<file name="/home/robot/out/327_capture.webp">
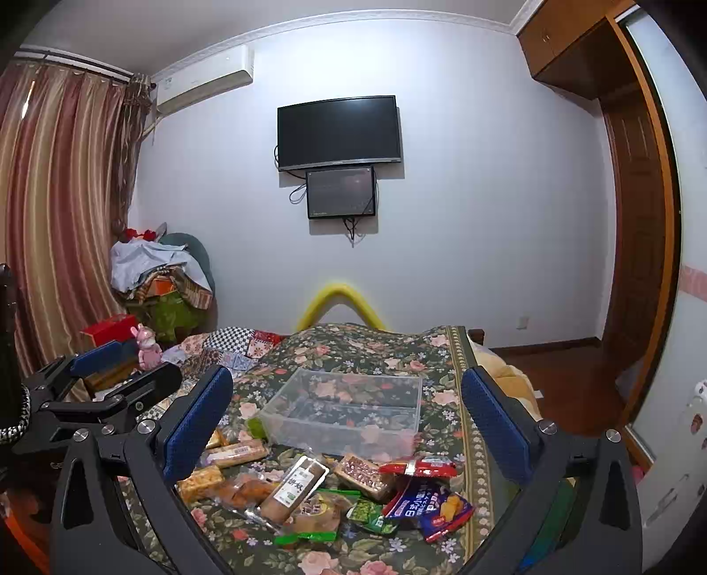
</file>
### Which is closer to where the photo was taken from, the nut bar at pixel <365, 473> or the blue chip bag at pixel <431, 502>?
the blue chip bag

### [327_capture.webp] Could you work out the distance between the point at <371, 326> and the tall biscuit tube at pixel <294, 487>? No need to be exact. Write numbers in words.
one hundred forty-four centimetres

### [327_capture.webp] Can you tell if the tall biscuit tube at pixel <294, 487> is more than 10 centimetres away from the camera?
yep

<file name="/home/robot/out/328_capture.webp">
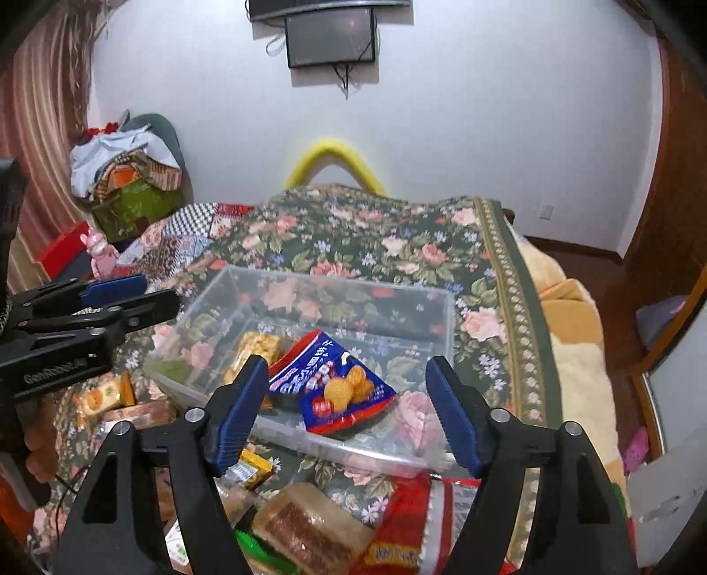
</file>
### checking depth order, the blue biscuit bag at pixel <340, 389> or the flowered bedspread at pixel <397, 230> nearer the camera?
the blue biscuit bag

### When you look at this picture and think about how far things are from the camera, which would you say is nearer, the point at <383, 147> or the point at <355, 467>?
the point at <355, 467>

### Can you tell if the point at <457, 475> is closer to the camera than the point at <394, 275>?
yep

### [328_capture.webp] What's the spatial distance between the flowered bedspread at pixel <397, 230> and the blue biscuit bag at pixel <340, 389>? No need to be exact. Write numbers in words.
thirty-six centimetres

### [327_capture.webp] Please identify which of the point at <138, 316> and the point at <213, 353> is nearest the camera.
the point at <213, 353>

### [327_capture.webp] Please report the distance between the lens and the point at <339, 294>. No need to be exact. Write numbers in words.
one hundred sixty-eight centimetres

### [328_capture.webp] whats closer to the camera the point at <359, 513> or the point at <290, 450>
the point at <359, 513>

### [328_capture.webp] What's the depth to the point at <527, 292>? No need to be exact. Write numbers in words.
thirty-one centimetres

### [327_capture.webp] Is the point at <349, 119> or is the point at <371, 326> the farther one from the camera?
the point at <371, 326>

